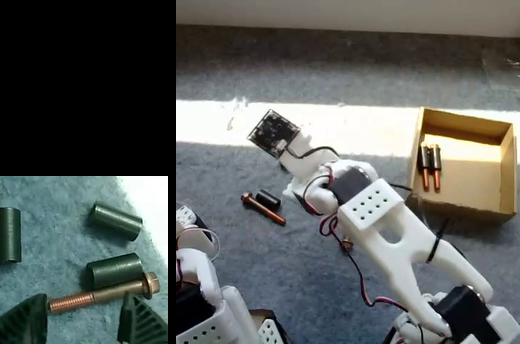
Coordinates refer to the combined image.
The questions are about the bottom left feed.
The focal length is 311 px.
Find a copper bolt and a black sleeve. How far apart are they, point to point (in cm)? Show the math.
Copper bolt: pixel (101, 295), depth ≈ 20.6 cm
Black sleeve: pixel (113, 270), depth ≈ 20.5 cm
Difference across the image ≈ 1.8 cm
Depth difference = 20.6 - 20.5 = 0.1 cm
Total distance = √(difference across the image² + depth difference²) = √(1.8² + 0.1²) = 1.8 cm
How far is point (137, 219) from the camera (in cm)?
21.2
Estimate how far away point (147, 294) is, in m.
0.209
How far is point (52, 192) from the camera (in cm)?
22.1
